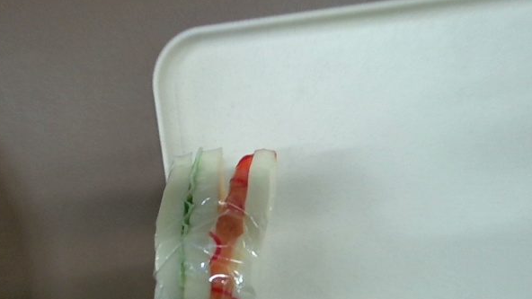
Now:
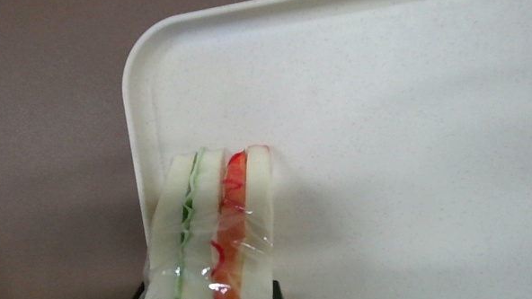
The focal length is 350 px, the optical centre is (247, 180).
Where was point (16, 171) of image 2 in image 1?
[60, 146]
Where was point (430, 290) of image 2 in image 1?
[381, 240]
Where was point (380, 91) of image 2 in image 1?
[350, 91]
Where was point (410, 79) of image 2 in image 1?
[371, 83]
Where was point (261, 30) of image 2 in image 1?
[262, 42]
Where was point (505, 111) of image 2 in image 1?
[437, 110]
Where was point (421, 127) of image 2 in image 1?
[378, 120]
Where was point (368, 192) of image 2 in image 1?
[339, 167]
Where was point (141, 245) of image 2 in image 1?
hidden
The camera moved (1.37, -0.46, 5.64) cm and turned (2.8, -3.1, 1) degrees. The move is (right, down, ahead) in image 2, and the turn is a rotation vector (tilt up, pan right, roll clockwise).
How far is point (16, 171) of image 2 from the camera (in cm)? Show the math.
Match in image 1: (60, 146)
Lens distortion: small
With the camera's turn undone = (60, 146) rotated by (-2.8, 3.1, -1) degrees = (84, 167)
Shift in x = 84 - 16 = 68 px
Pixels from centre = 84 - 247 = -163 px
Depth = (focal length * move right - pixels from centre * move ahead) / shift = (350 * 1.37 - (-163) * 5.64) / 68 = (479.5 - (-919.32)) / 68 = 1398.82 / 68 = 20.6 cm
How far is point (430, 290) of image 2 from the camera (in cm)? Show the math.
Match in image 1: (381, 240)
Lens distortion: small
With the camera's turn undone = (381, 240) rotated by (-2.8, 3.1, -1) degrees = (406, 257)
Shift in y = 257 - 290 = -33 px
Pixels from centre = 257 - 180 = 77 px
Depth = (focal length * move down - pixels from centre * move ahead) / shift = (350 * (-0.46) - 77 * 5.64) / (-33) = (-161 - 434.28) / (-33) = -595.28 / (-33) = 18.0 cm
